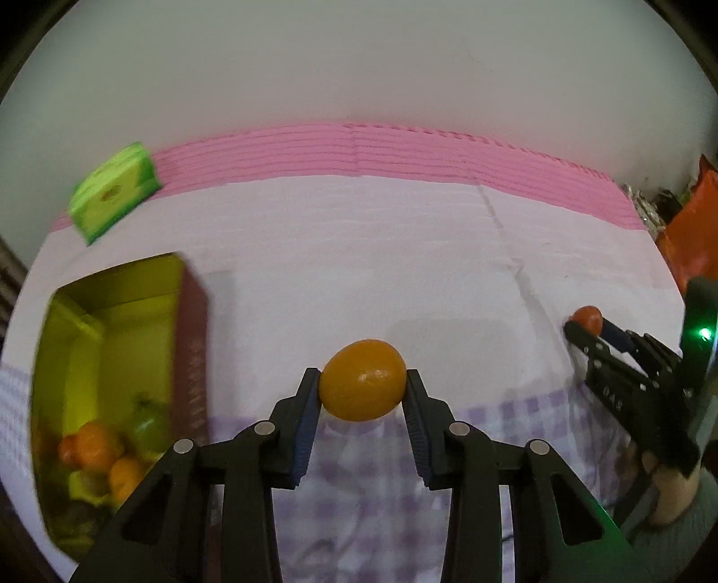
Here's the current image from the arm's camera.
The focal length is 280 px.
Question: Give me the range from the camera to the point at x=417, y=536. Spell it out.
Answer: twelve centimetres

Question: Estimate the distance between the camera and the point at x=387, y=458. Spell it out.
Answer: fifteen centimetres

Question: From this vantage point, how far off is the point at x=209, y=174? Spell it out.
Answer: twenty-eight centimetres

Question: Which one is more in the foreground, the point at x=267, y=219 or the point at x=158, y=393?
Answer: the point at x=158, y=393

